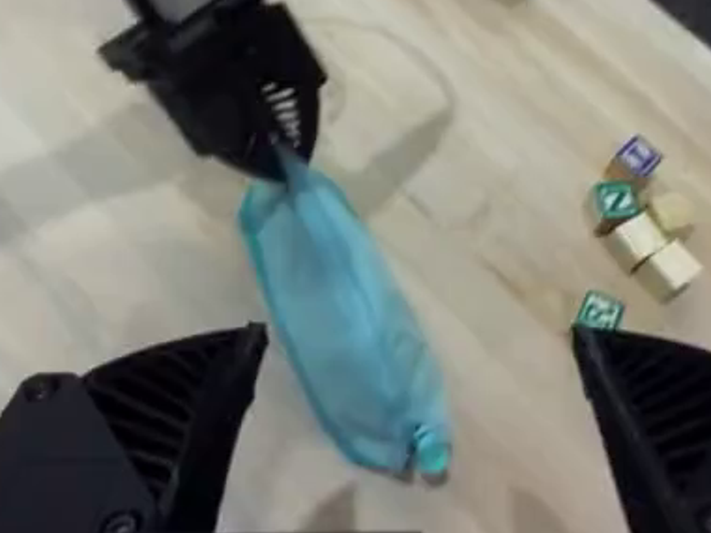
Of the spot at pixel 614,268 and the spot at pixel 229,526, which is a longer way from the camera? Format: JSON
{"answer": "spot at pixel 614,268"}
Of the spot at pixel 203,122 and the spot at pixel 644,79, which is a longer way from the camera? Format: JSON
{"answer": "spot at pixel 644,79"}
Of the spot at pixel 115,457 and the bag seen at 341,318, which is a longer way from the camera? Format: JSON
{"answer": "bag seen at 341,318"}
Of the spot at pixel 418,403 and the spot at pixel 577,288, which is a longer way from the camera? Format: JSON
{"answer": "spot at pixel 577,288"}
